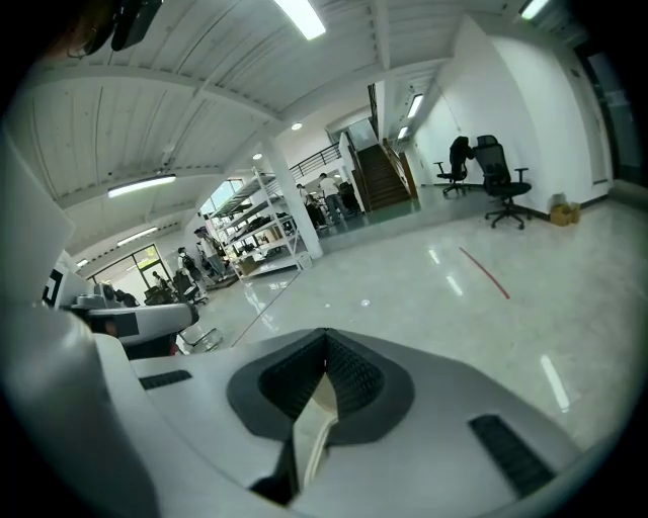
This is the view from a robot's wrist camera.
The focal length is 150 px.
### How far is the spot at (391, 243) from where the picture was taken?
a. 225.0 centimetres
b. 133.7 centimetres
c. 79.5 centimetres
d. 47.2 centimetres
a

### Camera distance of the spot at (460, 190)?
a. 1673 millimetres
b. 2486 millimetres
b

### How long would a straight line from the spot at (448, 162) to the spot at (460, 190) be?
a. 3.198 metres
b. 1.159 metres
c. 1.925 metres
b

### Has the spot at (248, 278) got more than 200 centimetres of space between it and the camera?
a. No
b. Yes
b

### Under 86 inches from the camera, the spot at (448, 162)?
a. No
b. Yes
a

